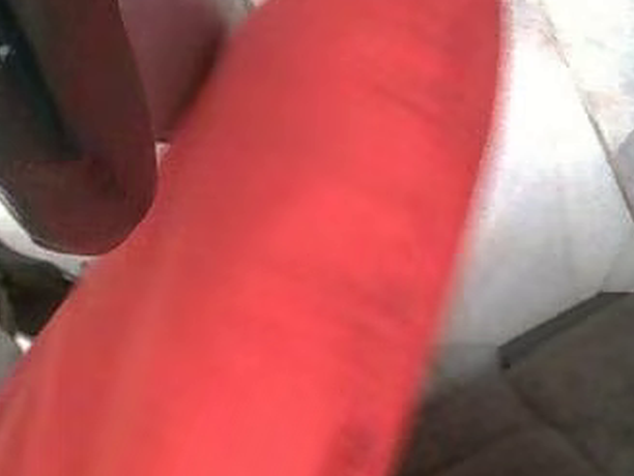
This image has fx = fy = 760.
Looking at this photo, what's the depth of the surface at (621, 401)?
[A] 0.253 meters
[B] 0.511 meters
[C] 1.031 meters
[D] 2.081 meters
[B] 0.511 meters
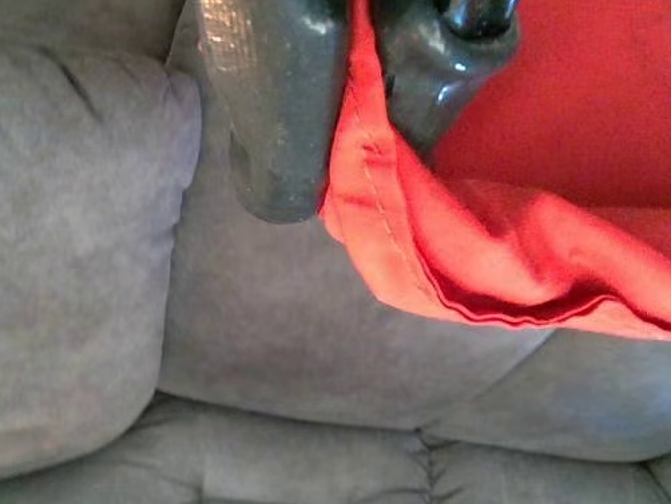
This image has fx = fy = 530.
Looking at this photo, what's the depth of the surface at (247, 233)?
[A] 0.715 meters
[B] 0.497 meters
[B] 0.497 meters
